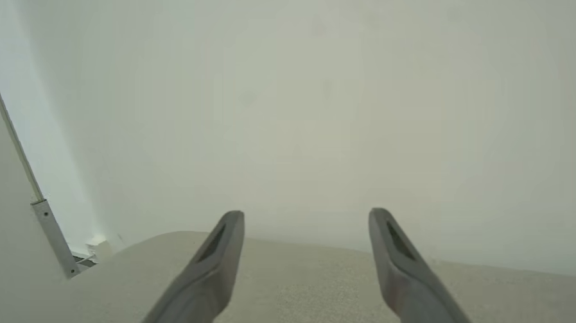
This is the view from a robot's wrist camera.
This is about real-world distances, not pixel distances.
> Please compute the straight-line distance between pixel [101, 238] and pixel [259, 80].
912 mm
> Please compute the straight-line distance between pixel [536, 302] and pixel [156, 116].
859 mm
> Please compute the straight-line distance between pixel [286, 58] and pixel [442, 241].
451 mm
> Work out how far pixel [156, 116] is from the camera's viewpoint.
851 mm
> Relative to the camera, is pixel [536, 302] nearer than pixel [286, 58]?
Yes
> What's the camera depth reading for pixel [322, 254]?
444 mm
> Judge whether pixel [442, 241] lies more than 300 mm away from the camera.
Yes
